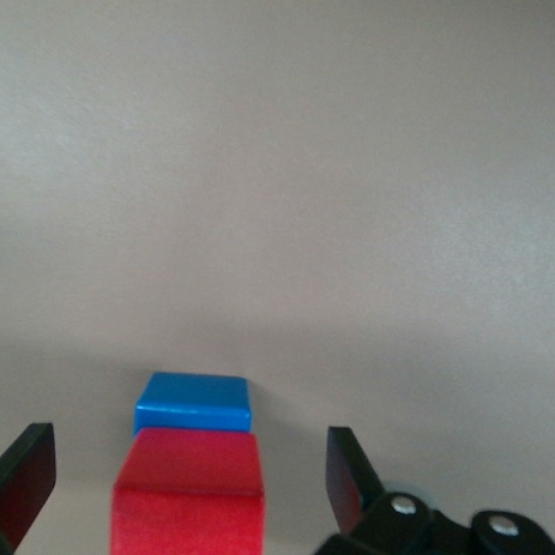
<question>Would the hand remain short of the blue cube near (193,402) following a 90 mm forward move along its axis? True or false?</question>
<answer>false</answer>
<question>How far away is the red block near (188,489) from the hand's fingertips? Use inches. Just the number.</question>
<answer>1.0</answer>
